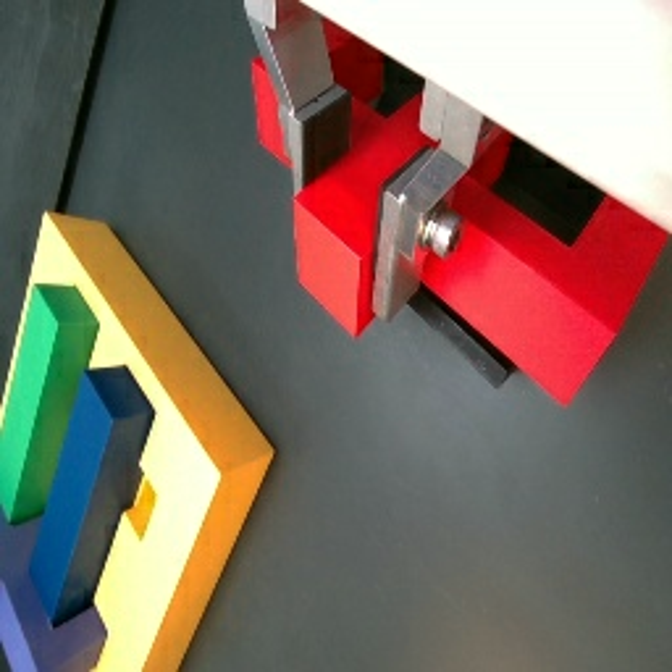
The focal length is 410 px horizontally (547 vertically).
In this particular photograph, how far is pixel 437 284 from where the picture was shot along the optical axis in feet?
0.51

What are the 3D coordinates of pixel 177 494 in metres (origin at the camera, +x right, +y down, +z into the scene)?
(-0.093, 0.072, 0.251)

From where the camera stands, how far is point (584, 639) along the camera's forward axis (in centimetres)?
19.2

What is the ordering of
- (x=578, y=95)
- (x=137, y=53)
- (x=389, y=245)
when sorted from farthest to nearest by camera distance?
1. (x=137, y=53)
2. (x=389, y=245)
3. (x=578, y=95)

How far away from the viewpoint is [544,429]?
19.8cm

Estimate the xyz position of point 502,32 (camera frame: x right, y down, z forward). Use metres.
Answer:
(0.028, -0.036, 0.065)

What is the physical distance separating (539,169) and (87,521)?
11.66 inches

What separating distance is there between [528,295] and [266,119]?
0.13 meters

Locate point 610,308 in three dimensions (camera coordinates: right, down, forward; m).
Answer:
(0.087, -0.007, 0.126)

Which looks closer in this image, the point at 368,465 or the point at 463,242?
the point at 463,242

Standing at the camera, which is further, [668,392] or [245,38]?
[245,38]

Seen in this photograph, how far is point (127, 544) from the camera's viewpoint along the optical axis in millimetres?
279

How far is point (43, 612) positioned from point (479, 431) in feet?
1.00

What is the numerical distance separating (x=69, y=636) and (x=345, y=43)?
0.33 metres

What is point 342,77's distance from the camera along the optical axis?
205mm

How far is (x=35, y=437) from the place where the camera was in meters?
0.29

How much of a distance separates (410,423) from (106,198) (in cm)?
31.2

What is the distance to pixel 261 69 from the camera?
0.612ft

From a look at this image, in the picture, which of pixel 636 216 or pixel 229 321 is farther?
pixel 229 321

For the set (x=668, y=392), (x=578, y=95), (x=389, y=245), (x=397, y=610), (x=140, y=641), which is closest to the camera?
(x=578, y=95)

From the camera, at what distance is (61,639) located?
0.28 metres

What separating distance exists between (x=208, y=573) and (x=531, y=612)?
0.20m

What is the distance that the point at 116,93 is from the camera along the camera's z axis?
0.36 meters
